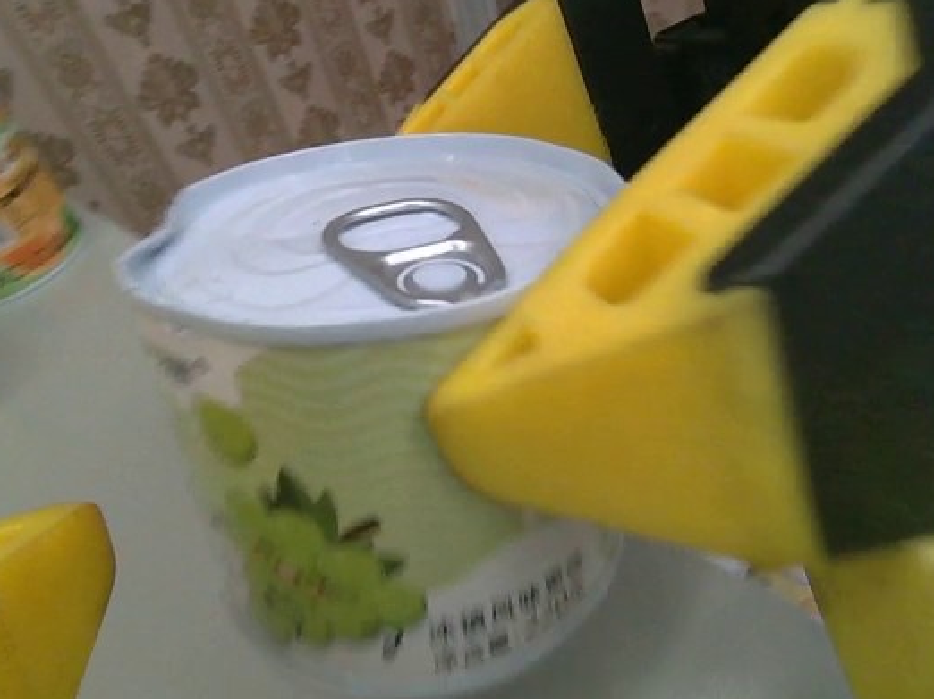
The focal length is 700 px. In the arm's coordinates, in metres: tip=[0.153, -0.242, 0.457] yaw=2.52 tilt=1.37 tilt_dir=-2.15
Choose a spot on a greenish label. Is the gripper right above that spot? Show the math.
Greenish label: at (387, 438)
Going straight down, the gripper lands at: (457, 531)
Error right in the picture ~ -0.003 m
Error up in the picture ~ -0.001 m
Picture right, in the arm's axes = (cos(yaw), sin(yaw)) = (cos(2.52), sin(2.52)) = (-0.813, 0.582)
Picture up, in the arm's axes = (-sin(yaw), cos(yaw)) = (-0.582, -0.813)
Move = error right * picture right + error up * picture up = -0.003 * (-0.813, 0.582) + (-0.001) * (-0.582, -0.813) = (0.003, -0.001) m
New position = tip + move = (0.153, -0.242) + (0.003, -0.001) = (0.156, -0.243) m
Distance to move = sqrt(0.003**2 + (-0.001)**2) = 0.003 m
Lined up (within 0.02 m)? 0.003 < 0.02, so yes
